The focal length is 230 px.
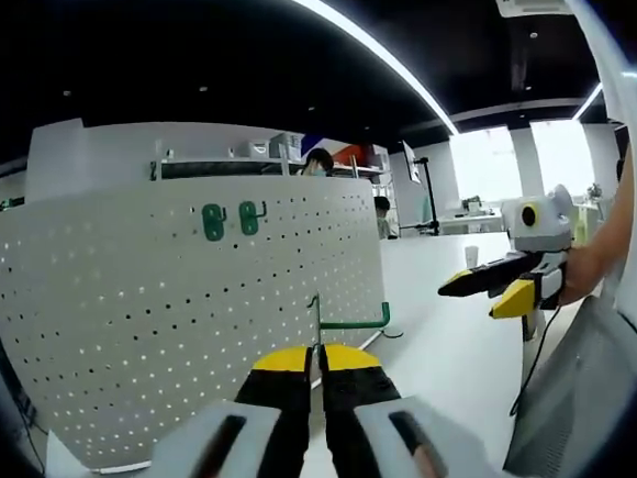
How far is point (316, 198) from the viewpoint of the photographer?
1.281 ft

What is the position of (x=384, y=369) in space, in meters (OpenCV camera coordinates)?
(0.130, 0.253, 0.388)

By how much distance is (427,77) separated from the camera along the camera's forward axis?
2656mm

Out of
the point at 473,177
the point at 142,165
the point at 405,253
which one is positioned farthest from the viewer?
the point at 473,177

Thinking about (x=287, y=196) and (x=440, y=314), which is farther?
(x=440, y=314)

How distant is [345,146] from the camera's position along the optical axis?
4.534m

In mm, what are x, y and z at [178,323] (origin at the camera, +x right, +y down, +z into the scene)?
(-161, 99, 222)

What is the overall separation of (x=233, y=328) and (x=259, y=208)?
165 mm

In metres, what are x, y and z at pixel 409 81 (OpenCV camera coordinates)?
(1.172, -1.991, 2.306)

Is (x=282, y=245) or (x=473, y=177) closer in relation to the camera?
(x=282, y=245)

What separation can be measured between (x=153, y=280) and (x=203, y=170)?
8.432 feet

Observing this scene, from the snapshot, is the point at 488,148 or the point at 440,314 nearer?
the point at 440,314

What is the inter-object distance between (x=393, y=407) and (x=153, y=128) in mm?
3099

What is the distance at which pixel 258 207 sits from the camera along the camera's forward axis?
0.309m

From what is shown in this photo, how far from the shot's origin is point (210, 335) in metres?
0.249

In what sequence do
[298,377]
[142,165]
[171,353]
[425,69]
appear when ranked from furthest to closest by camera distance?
[425,69]
[142,165]
[171,353]
[298,377]

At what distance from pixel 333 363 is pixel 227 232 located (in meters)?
0.233

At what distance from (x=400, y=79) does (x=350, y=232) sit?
350.2 cm

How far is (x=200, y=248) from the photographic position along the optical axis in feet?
0.817

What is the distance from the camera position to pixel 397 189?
5173 mm

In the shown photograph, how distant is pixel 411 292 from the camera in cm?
75.6

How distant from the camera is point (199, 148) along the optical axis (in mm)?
2463

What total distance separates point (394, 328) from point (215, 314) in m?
0.450
